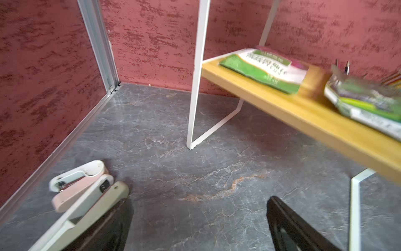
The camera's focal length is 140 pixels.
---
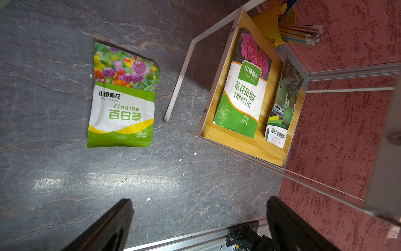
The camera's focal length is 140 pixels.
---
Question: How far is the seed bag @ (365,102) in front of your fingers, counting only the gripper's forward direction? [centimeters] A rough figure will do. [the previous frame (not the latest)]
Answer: ~9cm

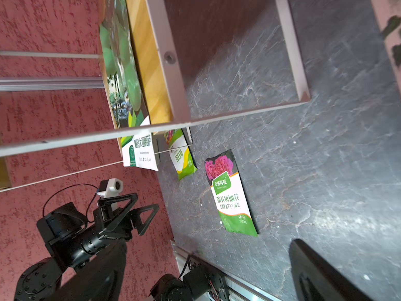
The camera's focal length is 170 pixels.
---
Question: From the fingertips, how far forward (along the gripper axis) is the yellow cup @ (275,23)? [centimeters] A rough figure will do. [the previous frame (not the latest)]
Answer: ~35cm

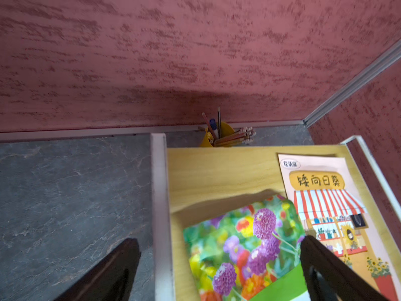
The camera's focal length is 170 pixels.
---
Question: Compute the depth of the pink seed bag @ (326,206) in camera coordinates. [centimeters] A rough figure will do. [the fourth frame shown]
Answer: ~20cm

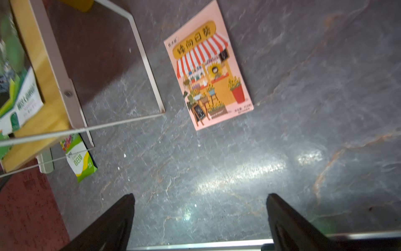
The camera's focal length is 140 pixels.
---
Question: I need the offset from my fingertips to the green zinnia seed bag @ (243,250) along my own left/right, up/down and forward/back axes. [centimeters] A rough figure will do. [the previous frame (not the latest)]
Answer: 2cm to the right / 5cm down / 3cm forward

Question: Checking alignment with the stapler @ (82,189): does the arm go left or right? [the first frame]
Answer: left

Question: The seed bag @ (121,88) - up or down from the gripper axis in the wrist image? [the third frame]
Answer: up

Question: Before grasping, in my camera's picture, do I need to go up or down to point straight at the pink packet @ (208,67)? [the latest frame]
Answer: up

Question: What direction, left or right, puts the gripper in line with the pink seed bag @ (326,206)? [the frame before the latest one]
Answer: right

